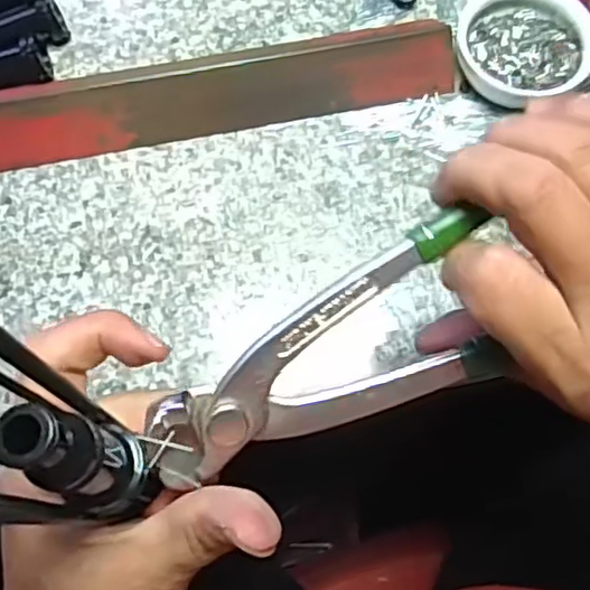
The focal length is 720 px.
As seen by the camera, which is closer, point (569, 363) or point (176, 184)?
point (569, 363)

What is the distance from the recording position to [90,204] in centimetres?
37.2

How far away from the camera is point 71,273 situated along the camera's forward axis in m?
0.36

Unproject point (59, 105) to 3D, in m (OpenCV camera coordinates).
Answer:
(-0.122, -0.099, 0.368)

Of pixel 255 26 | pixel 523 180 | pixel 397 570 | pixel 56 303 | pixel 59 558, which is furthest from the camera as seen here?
pixel 397 570

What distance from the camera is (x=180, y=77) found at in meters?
0.38

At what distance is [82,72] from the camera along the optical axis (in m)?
0.40

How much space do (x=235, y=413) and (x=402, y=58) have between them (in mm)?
236

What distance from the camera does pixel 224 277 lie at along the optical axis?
36.0 cm

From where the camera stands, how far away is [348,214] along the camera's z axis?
0.37 m

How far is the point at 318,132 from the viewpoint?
383 millimetres

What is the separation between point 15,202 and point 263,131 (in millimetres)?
135

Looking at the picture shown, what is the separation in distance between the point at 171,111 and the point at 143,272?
0.09 metres

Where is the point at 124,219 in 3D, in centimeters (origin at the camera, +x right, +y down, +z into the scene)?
(-8.7, -3.9, 36.9)

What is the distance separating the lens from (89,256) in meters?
0.36

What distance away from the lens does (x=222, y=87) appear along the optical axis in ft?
1.25

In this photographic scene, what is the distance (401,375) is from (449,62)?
0.22 m

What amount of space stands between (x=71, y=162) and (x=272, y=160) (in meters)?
0.11

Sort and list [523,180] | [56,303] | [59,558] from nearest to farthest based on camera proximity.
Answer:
[523,180]
[59,558]
[56,303]

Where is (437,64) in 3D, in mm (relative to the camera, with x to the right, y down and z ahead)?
(78, -127, 382)

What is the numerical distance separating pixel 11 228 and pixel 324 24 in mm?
206

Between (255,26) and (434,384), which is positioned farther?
(255,26)

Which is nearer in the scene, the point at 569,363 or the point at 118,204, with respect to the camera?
the point at 569,363
